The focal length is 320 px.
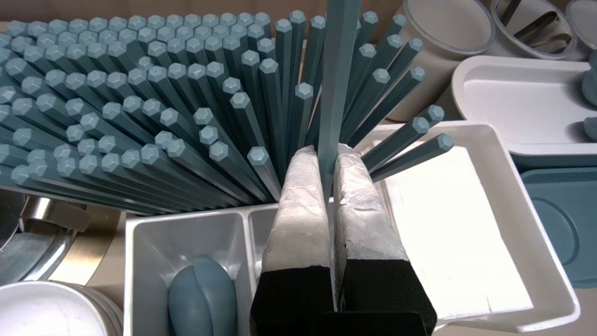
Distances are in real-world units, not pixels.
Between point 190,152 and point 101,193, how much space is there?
51 mm

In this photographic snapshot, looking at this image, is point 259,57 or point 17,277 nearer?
point 259,57

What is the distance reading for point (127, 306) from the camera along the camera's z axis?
0.17m

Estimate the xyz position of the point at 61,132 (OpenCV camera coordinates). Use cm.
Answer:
(-9.8, -1.5, 13.3)

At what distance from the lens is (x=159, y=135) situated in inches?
4.95

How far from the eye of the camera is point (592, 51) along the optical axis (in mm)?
377

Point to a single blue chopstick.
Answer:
(337, 65)

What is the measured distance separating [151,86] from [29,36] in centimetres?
5.2

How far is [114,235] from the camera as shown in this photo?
0.32 metres

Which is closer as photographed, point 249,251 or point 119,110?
point 119,110

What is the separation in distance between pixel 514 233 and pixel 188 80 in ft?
0.83

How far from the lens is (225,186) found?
0.545 feet

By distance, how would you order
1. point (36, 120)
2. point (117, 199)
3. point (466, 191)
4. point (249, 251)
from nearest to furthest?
point (36, 120)
point (117, 199)
point (249, 251)
point (466, 191)

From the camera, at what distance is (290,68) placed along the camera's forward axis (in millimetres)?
150

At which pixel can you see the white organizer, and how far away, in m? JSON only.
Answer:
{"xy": [185, 229], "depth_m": 0.211}

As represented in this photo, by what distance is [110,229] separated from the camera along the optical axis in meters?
0.32

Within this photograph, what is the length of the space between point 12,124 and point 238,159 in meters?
0.09

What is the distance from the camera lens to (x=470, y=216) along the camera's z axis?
9.87 inches

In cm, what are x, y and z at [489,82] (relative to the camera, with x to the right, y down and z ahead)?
(20.6, -9.2, 35.4)
